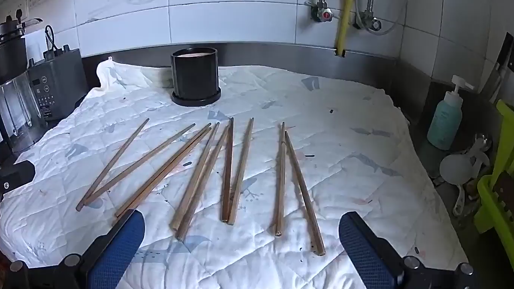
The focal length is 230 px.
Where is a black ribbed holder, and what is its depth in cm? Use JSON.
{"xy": [193, 65], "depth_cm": 44.9}
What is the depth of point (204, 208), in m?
0.261
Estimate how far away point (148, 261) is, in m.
0.197
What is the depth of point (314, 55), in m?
0.545
